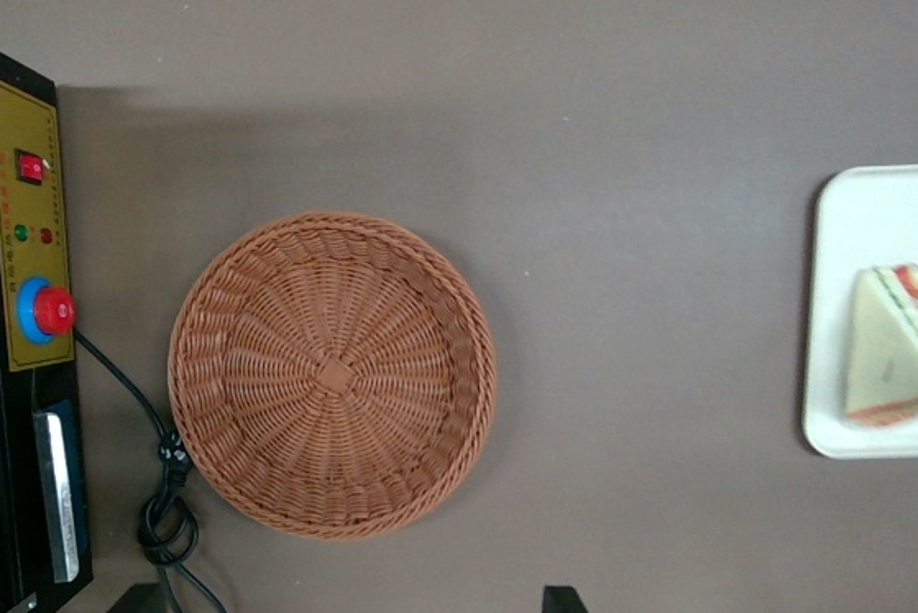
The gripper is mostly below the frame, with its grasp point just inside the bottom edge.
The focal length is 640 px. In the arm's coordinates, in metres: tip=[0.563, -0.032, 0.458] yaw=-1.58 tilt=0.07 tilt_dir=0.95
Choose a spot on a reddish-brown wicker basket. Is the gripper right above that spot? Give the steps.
Reddish-brown wicker basket: pixel (332, 375)
Going straight down, the gripper lands at: (416, 386)
Error right in the picture ≈ -0.079 m
Error up in the picture ≈ 0.011 m
Picture right, in the arm's axes = (cos(yaw), sin(yaw)) = (cos(-1.58), sin(-1.58)) = (-0.009, -1.000)
Picture up, in the arm's axes = (-sin(yaw), cos(yaw)) = (1.000, -0.009)
Move = error right × picture right + error up × picture up = -0.079 × (-0.009, -1.000) + 0.011 × (1.000, -0.009) = (0.012, 0.079) m
Goal = tip + move = (0.563, -0.032) + (0.012, 0.079) = (0.575, 0.047) m
Distance to move = √(0.012² + 0.079²) = 0.080 m
Lined up (within 0.02 m)? 0.080 ≥ 0.02, so no
